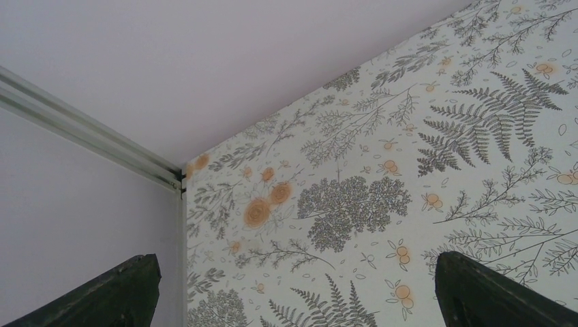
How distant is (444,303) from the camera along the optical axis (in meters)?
0.089

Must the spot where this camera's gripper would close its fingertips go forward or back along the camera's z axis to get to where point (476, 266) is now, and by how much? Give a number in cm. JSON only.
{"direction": "back", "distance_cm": 1.8}

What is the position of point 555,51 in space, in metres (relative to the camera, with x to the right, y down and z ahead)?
(0.274, -0.115, 0.302)

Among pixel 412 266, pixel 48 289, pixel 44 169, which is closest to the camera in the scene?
pixel 412 266

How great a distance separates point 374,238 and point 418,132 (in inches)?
5.10

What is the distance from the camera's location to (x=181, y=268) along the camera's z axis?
0.447 meters

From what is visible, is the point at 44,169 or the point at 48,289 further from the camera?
the point at 44,169

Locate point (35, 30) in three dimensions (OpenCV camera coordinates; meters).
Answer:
(-0.272, -0.142, 0.313)

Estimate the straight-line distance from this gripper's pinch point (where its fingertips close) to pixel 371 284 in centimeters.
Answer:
22.0

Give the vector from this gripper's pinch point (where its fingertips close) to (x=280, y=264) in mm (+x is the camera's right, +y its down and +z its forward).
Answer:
(-13, 83, 244)

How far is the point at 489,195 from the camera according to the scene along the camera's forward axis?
0.888 ft

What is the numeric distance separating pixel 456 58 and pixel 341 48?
0.146 meters

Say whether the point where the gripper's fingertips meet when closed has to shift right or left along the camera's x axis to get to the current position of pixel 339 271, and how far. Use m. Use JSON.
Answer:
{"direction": "right", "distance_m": 0.049}

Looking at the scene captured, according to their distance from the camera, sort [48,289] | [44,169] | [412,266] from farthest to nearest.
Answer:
[44,169] > [48,289] > [412,266]

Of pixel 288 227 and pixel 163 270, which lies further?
pixel 163 270

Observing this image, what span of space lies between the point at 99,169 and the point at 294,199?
0.941ft

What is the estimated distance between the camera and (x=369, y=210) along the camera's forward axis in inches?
12.53

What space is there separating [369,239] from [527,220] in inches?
5.35

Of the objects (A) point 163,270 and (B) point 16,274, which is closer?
(B) point 16,274

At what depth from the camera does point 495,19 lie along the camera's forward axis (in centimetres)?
35.1

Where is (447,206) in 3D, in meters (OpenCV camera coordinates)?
(0.152, 0.043, 0.283)

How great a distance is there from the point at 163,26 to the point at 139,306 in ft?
1.130

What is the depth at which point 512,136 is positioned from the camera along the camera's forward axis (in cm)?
28.4

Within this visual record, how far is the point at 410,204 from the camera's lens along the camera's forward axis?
301mm

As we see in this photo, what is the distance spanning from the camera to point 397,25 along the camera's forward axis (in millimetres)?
399

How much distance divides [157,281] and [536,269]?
0.279 meters

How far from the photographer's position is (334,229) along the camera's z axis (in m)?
0.328
